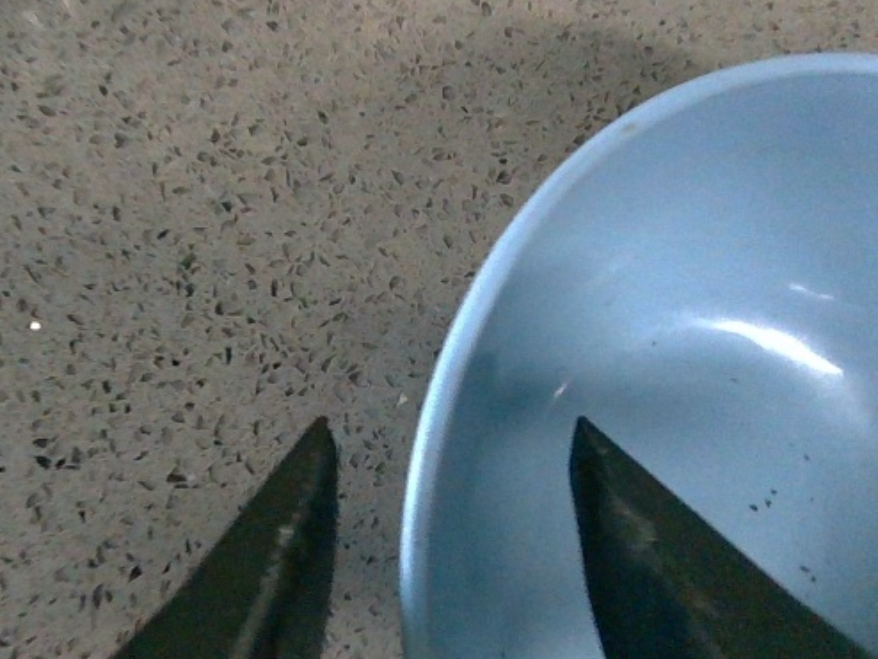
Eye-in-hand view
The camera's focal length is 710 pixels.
Tell me whether the jaws would still fall short of the blue bowl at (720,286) once pushed 1cm along their axis.
yep
For the blue bowl, what's the left/right correction for the gripper, in cm? Number only. Use signs: + is right.
5.2
vertical gripper-frame offset to the blue bowl, in cm? Number only. Count down as positive.
-0.7
